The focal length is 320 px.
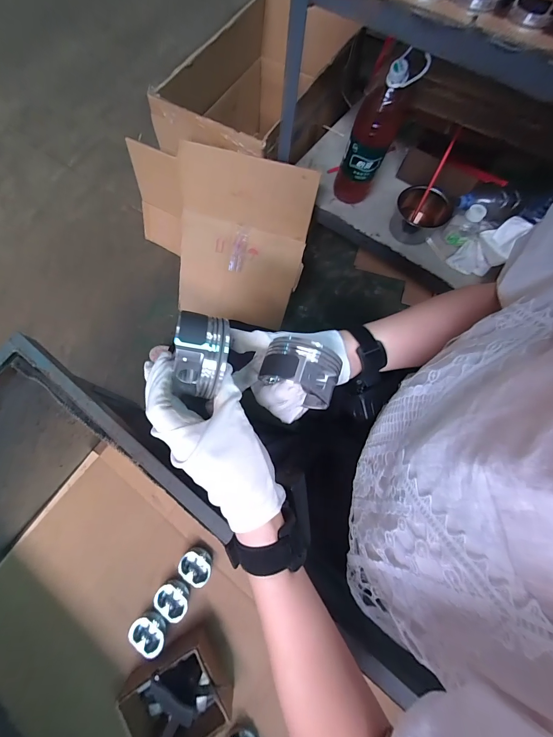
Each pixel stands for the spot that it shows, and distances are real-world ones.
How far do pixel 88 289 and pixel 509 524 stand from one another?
1.244 m

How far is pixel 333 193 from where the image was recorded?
932 mm

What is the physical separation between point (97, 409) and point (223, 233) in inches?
29.58

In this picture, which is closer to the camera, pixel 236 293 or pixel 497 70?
pixel 497 70

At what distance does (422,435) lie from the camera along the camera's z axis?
291mm

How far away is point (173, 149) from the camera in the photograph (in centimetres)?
89.8

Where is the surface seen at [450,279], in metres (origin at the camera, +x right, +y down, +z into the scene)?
(0.439, -0.235, 0.875)

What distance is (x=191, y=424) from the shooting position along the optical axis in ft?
0.839

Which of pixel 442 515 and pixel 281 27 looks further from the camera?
pixel 281 27

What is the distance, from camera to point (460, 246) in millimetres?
888

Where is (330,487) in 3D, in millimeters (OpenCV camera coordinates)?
(81, 191, 538)

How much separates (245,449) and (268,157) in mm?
818

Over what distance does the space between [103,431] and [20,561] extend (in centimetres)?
68.2

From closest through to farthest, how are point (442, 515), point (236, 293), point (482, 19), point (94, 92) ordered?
point (442, 515) → point (482, 19) → point (236, 293) → point (94, 92)

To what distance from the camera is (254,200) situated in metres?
0.896

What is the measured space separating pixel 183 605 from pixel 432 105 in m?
1.295

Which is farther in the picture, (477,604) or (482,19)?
(482,19)

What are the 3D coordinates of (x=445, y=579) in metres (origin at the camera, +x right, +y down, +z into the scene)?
(0.108, 0.138, 0.228)

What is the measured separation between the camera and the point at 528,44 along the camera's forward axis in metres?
0.460

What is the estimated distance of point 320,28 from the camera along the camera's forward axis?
962mm

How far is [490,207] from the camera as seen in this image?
873 mm

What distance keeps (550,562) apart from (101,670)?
968 millimetres

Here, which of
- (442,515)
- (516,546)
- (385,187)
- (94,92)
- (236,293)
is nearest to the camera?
(516,546)
